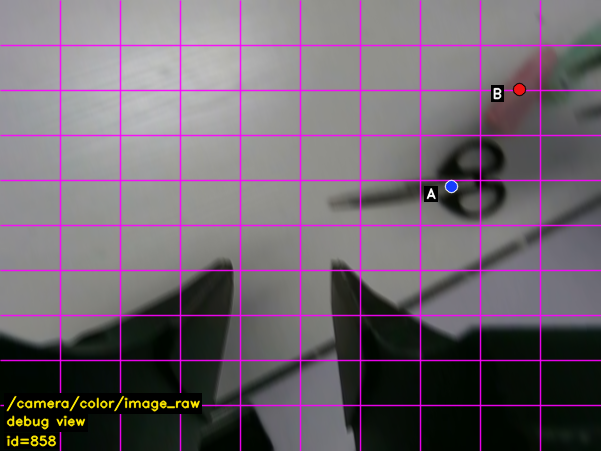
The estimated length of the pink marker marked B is 8.5 cm.
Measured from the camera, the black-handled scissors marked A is 30.0 cm away.
